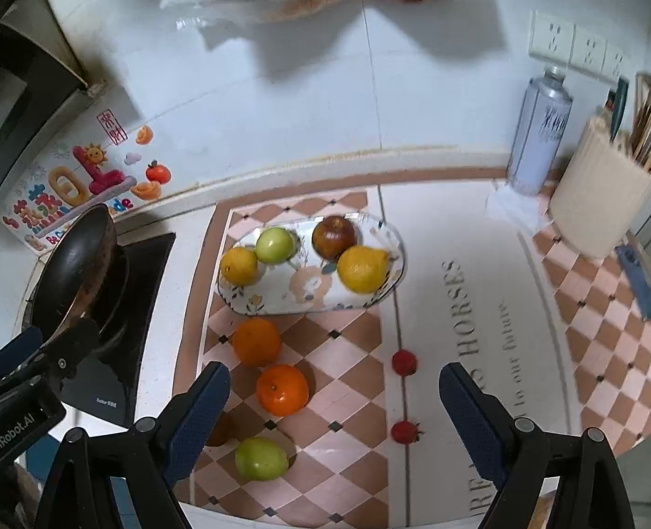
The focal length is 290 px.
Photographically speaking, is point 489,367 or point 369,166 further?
point 369,166

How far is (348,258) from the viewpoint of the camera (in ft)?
1.13

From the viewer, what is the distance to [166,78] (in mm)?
330

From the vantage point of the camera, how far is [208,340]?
393 millimetres

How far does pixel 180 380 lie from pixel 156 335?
0.11 m

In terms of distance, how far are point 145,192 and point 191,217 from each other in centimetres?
13.6

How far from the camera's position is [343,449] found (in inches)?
10.95

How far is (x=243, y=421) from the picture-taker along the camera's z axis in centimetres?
31.7

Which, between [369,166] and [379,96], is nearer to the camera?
[379,96]

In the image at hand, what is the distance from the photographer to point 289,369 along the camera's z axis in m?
0.31

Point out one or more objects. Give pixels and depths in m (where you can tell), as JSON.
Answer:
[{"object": "silver spray can", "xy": [541, 135], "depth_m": 0.318}, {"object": "cream cylindrical utensil holder", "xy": [604, 204]}]

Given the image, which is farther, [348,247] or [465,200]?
[465,200]

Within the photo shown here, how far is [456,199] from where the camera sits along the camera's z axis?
1.463 feet

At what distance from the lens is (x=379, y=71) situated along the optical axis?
35.2 cm

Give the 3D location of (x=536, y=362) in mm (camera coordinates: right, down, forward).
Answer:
(271, 121, 277)

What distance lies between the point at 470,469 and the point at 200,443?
311mm

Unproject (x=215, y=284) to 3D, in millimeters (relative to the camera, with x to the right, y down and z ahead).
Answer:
(-182, 31, 447)

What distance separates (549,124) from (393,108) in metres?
0.26
